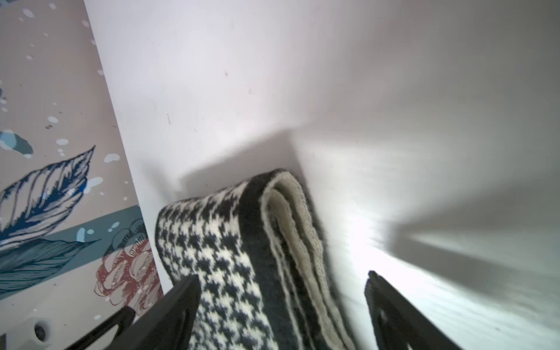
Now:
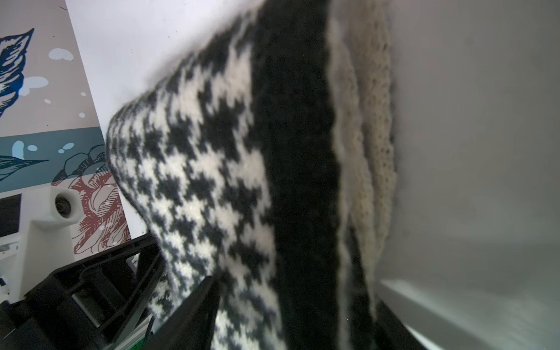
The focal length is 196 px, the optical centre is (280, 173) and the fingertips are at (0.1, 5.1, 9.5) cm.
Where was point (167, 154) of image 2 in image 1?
[203, 247]
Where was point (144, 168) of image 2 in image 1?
[188, 253]
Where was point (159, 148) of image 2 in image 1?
[198, 244]
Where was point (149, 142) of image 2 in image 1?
[192, 240]
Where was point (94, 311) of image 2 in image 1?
out of view
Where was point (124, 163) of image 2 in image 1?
[173, 248]
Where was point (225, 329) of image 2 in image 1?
out of view
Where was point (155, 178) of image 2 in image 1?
[195, 259]
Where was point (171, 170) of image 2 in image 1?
[204, 255]
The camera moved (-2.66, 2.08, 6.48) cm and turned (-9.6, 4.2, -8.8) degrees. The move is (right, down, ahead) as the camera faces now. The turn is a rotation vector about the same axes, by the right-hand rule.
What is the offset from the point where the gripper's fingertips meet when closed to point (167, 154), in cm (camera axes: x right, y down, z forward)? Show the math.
In image 1: (203, 247)
Lens distortion: small, but non-square pixels can throw off triangulation
Estimated depth ≈ 8.5 cm
Right of the camera = (x - centre x) * depth / focal length = (167 - 280) * 8.5 / 196 = -4.9 cm
Down from the camera = (y - centre y) * depth / focal length = (154 - 173) * 8.5 / 196 = -0.8 cm
From the fingertips = (right, down, depth) - fingertips = (-4.9, -0.8, 8.5) - (0.1, 5.1, 9.5) = (-5.0, -5.9, -1.0) cm
If I closed now, would that point be between the fingertips? no
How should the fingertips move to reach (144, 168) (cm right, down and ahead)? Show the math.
In image 1: (188, 253)
Lens distortion: small, but non-square pixels can throw off triangulation
Estimated depth ≈ 10.5 cm
Right of the camera = (x - centre x) * depth / focal length = (144 - 280) * 10.5 / 196 = -7.3 cm
Down from the camera = (y - centre y) * depth / focal length = (168 - 173) * 10.5 / 196 = -0.3 cm
From the fingertips = (right, down, depth) - fingertips = (-7.3, -0.3, 10.5) - (0.1, 5.1, 9.5) = (-7.4, -5.4, 1.0) cm
If I closed now, would that point be between the fingertips? no
